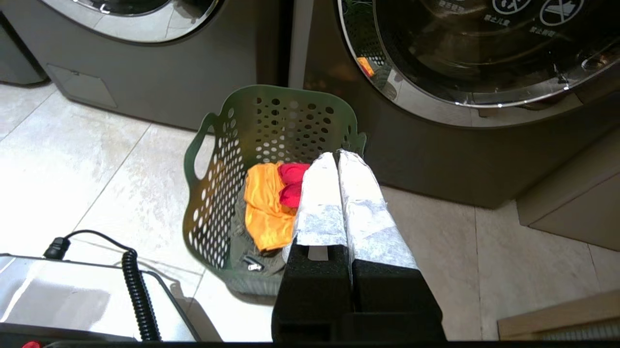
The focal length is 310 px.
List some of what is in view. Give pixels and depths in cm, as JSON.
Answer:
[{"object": "yellow-orange garment", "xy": [263, 205], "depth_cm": 70.0}]

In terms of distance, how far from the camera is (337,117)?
0.673 meters

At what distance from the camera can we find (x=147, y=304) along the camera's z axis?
0.441m

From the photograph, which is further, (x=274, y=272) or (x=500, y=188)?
(x=500, y=188)

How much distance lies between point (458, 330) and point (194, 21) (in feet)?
2.894

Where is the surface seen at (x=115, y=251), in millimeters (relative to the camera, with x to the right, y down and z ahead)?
(-453, 178, 716)

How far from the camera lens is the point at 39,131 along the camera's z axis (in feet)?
2.847

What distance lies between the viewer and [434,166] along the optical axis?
0.777 metres

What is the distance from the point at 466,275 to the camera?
787 mm

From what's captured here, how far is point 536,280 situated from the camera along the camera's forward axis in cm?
79.9

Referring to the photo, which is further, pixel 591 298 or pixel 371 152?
pixel 371 152

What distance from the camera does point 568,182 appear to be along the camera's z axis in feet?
2.452

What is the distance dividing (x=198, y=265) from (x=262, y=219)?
0.194m

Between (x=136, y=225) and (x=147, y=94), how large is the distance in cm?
34.4

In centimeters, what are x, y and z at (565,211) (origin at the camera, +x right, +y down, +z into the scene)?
(64.4, 9.6, 78.4)

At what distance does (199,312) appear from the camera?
26.14 inches

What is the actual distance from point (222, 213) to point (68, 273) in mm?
274

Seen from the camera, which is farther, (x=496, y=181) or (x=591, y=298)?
(x=496, y=181)
